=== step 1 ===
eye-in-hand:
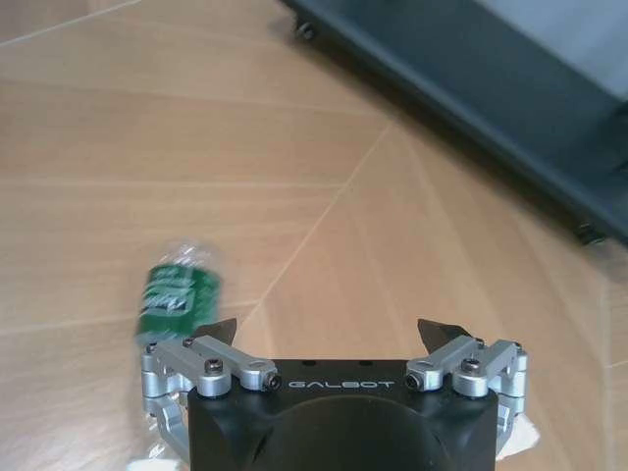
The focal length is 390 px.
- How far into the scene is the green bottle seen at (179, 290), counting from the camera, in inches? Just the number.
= 11.3
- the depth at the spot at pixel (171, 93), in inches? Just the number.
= 18.4
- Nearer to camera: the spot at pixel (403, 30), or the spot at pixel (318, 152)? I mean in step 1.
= spot at pixel (318, 152)
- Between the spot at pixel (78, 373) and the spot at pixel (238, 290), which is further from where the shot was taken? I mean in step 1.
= spot at pixel (238, 290)
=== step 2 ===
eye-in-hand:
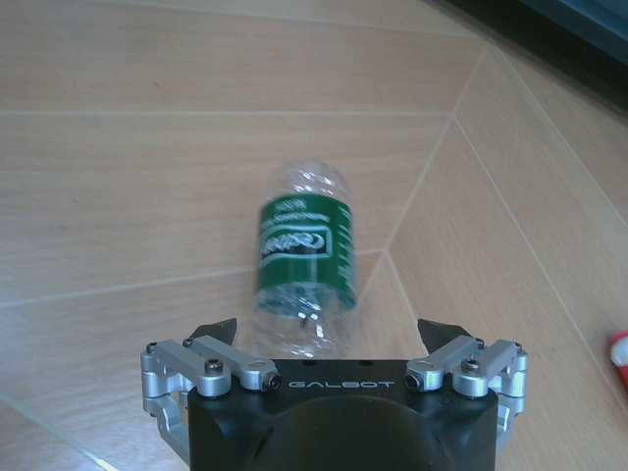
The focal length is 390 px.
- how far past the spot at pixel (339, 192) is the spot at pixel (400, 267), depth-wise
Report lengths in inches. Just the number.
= 2.2
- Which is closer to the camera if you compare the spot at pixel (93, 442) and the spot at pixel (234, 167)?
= spot at pixel (93, 442)
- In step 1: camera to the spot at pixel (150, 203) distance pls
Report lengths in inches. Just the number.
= 15.0
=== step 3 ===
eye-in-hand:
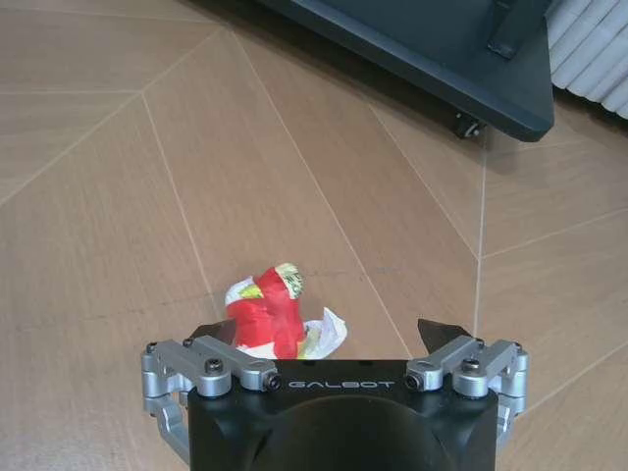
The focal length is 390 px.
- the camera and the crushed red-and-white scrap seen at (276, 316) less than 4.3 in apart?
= no
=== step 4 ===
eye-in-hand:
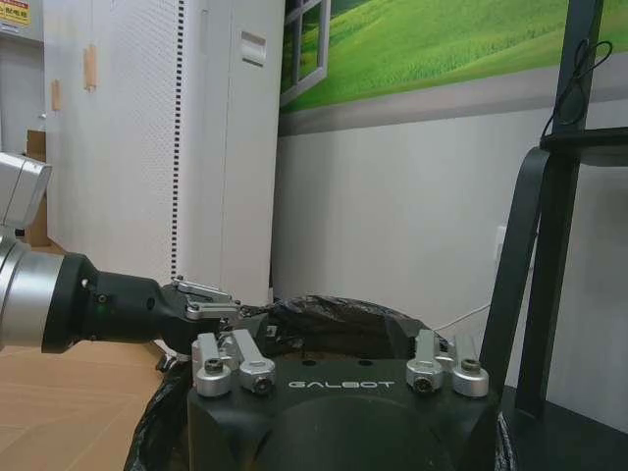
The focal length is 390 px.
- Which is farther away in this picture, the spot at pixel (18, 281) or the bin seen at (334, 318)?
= bin seen at (334, 318)
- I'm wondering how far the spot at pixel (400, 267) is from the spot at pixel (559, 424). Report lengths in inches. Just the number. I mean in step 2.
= 5.9
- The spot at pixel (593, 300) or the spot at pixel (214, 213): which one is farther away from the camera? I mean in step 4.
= spot at pixel (214, 213)
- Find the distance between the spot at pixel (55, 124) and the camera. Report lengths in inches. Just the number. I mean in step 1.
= 15.3
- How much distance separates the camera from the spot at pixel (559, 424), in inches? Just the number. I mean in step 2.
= 10.4
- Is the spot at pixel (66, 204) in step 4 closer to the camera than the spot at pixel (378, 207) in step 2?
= no
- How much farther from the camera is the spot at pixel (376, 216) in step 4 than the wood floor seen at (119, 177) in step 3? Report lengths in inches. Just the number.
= 31.8
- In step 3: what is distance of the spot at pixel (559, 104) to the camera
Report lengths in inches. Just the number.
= 28.1
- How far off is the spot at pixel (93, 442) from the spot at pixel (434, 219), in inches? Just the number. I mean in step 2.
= 10.9
